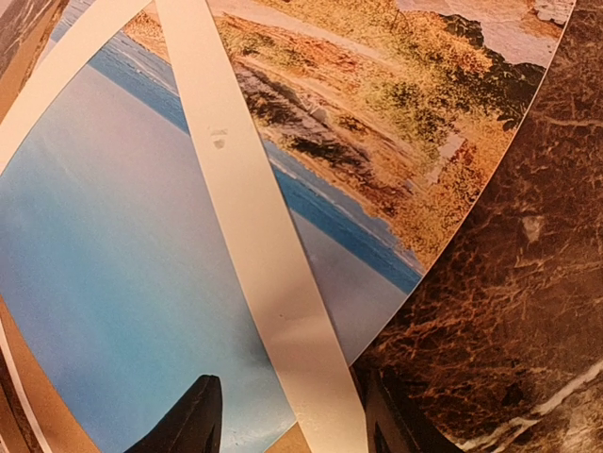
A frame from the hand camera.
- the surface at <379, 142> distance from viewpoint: 94 mm
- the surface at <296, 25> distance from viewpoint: 102 mm
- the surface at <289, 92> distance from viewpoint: 103 mm
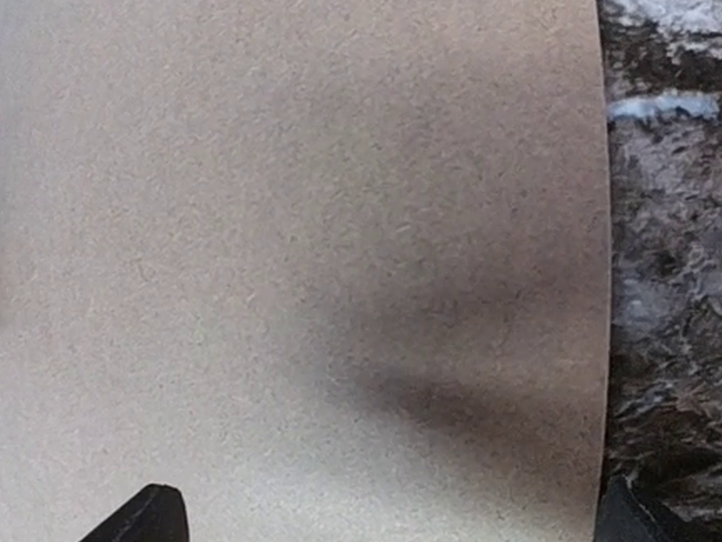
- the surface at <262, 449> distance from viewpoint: 136 mm
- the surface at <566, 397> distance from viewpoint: 99 mm
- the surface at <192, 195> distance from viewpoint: 143 mm
